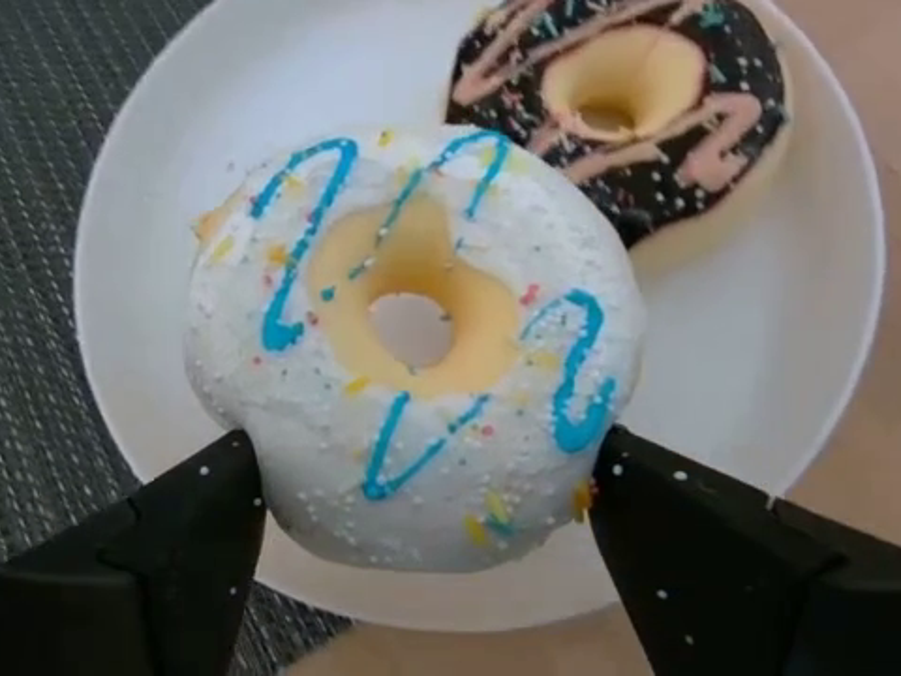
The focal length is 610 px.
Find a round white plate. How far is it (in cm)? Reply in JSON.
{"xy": [282, 68], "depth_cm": 17.9}
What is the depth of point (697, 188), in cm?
12.4
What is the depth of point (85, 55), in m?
0.215
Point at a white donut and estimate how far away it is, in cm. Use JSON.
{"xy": [428, 460], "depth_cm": 8.2}
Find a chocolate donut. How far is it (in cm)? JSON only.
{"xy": [671, 62], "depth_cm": 13.3}
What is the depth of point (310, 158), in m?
0.097
